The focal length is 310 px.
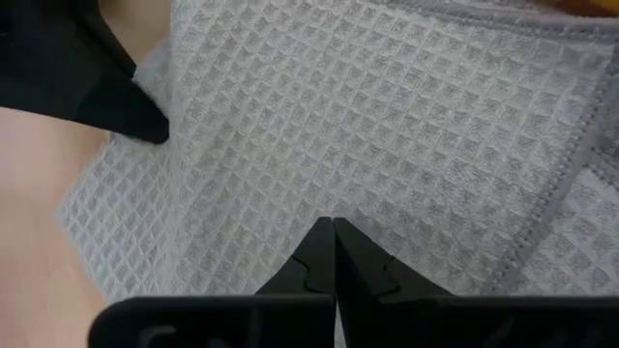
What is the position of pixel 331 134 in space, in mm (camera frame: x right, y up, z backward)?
(11, 17, -133)

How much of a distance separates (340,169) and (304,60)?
5.4cm

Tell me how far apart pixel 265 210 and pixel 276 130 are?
0.04 metres

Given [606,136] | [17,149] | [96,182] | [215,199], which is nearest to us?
[606,136]

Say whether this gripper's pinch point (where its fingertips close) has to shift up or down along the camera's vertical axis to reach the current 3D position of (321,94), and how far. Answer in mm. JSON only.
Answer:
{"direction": "up", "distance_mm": 54}

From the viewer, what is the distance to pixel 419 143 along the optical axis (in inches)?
4.73

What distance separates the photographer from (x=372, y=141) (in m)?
0.13

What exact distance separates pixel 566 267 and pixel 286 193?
101mm

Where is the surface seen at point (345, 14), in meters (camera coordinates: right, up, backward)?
(0.018, 0.070, -0.137)

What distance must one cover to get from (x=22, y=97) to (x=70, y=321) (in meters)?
0.12

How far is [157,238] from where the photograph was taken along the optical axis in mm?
155

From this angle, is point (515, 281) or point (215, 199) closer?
point (515, 281)

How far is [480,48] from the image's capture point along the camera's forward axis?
0.388ft

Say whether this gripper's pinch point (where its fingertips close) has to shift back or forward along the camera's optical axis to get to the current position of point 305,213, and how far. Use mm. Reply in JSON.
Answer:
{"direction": "forward", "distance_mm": 24}

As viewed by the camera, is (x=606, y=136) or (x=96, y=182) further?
(x=96, y=182)

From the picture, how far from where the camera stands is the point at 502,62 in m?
0.12

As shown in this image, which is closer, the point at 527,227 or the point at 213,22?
the point at 527,227

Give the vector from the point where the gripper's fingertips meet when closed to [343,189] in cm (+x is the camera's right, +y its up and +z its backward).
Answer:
(0.5, 1.3, -1.9)

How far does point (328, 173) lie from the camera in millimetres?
131

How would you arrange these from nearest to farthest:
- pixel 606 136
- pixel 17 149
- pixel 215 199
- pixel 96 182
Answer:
pixel 606 136
pixel 215 199
pixel 96 182
pixel 17 149

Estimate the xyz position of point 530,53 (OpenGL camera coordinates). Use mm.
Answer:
(81, 44, -111)

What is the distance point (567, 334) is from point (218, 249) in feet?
0.42

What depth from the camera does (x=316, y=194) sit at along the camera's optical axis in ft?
0.43

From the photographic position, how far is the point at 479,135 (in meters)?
0.11

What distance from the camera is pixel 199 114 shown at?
150 millimetres

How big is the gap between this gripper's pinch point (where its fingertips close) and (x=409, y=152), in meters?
0.04
